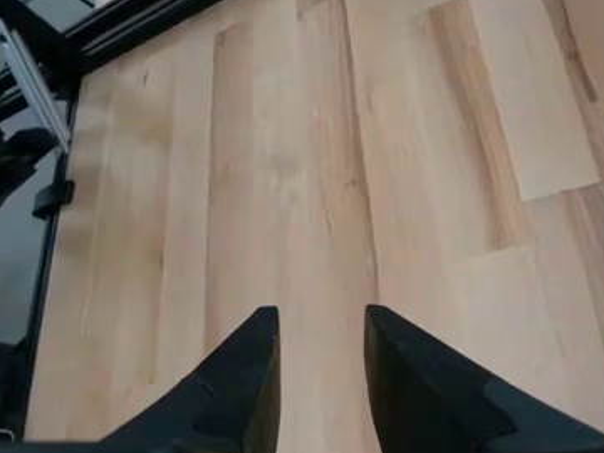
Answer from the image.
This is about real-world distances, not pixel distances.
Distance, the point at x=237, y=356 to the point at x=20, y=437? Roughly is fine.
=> Somewhere around 46 cm.
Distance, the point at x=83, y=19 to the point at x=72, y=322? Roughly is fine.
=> Somewhere around 36 cm.
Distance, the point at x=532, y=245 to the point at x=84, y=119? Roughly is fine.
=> Somewhere around 48 cm.
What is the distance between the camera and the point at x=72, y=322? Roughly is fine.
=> Depth: 48 cm.
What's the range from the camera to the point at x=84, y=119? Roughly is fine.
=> 59 cm.
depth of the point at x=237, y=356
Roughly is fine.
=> Roughly 8 cm from the viewpoint.
